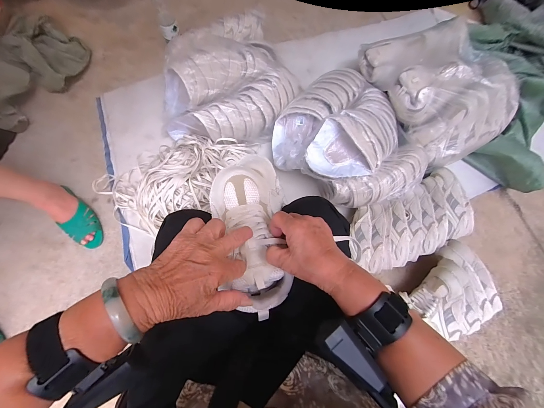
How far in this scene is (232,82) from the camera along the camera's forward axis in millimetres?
724

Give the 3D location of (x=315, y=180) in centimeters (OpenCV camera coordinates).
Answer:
(14.7, -7.8, 79.6)

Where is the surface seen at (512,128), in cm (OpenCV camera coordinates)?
(83.9, -26.3, 82.8)

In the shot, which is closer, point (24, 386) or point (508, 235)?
point (24, 386)

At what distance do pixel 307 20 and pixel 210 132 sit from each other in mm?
716

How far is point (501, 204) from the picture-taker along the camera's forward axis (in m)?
0.848

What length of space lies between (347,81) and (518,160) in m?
0.614

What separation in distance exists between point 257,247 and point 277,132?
0.538 meters

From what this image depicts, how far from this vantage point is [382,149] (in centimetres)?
67.0

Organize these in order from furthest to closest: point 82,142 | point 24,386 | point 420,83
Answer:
point 82,142 > point 420,83 > point 24,386

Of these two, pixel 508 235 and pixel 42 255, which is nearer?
pixel 42 255

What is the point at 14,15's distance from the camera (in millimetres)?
883

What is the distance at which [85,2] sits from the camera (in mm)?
1015

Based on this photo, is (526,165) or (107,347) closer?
(107,347)

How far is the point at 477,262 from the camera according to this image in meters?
0.657

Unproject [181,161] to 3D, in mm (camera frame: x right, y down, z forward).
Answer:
(-263, -124, 692)

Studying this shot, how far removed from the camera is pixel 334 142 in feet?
2.161

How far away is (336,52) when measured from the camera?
35.20 inches

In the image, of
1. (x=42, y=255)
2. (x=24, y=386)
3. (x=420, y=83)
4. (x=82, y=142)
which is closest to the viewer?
(x=24, y=386)

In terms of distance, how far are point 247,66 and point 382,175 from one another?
0.517m

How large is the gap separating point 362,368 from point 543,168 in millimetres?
957

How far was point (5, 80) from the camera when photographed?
0.795m

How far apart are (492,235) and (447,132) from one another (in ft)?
1.433
